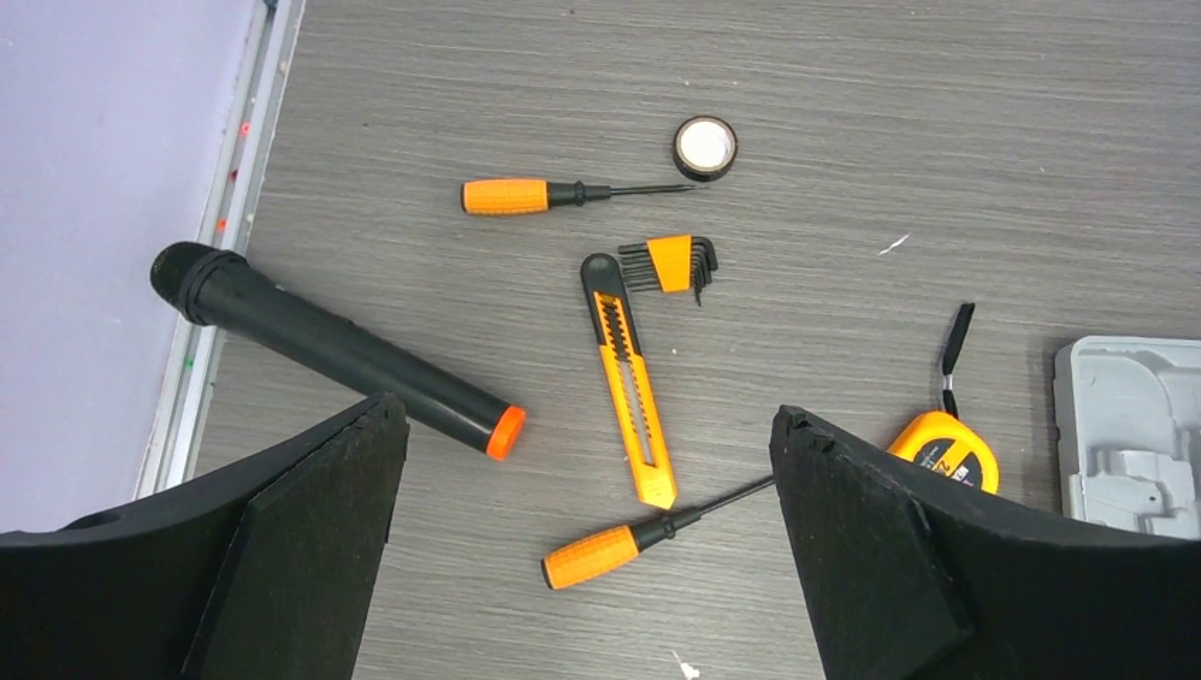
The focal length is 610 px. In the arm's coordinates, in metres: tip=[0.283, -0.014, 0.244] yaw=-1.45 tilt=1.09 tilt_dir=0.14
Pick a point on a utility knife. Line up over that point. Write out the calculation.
Utility knife: at (630, 383)
Spot straight below the gripper: (605, 453)
Error right in the picture ≈ 0.016 m
Error up in the picture ≈ 0.041 m
Picture right, in the arm's axes = (cos(yaw), sin(yaw)) = (cos(-1.45), sin(-1.45)) = (0.121, -0.993)
Picture up, in the arm's axes = (-sin(yaw), cos(yaw)) = (0.993, 0.121)
Move = error right × picture right + error up × picture up = 0.016 × (0.121, -0.993) + 0.041 × (0.993, 0.121) = (0.043, -0.011) m
Target = tip + move = (0.283, -0.014) + (0.043, -0.011) = (0.326, -0.025) m
Length of the move = √(0.043² + (-0.011)²) = 0.044 m
Lined up before the move (within 0.02 m)? 0.044 ≥ 0.02, so no
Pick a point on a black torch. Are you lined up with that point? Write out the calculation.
Black torch: at (333, 352)
Spot straight below the gripper: (605, 453)
Error right in the picture ≈ -0.158 m
Error up in the picture ≈ 0.056 m
Picture right, in the arm's axes = (cos(yaw), sin(yaw)) = (cos(-1.45), sin(-1.45)) = (0.121, -0.993)
Picture up, in the arm's axes = (-sin(yaw), cos(yaw)) = (0.993, 0.121)
Move = error right × picture right + error up × picture up = -0.158 × (0.121, -0.993) + 0.056 × (0.993, 0.121) = (0.036, 0.164) m
Target = tip + move = (0.283, -0.014) + (0.036, 0.164) = (0.319, 0.150) m
Length of the move = √(0.036² + 0.164²) = 0.168 m
Lined up (within 0.02 m)? 0.168 ≥ 0.02, so no
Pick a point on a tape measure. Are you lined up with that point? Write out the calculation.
Tape measure: at (935, 442)
Spot straight below the gripper: (605, 453)
Error right in the picture ≈ 0.191 m
Error up in the picture ≈ 0.005 m
Picture right, in the arm's axes = (cos(yaw), sin(yaw)) = (cos(-1.45), sin(-1.45)) = (0.121, -0.993)
Picture up, in the arm's axes = (-sin(yaw), cos(yaw)) = (0.993, 0.121)
Move = error right × picture right + error up × picture up = 0.191 × (0.121, -0.993) + 0.005 × (0.993, 0.121) = (0.028, -0.189) m
Target = tip + move = (0.283, -0.014) + (0.028, -0.189) = (0.311, -0.203) m
Length of the move = √(0.028² + (-0.189)²) = 0.191 m
Lined up (within 0.02 m)? 0.191 ≥ 0.02, so no
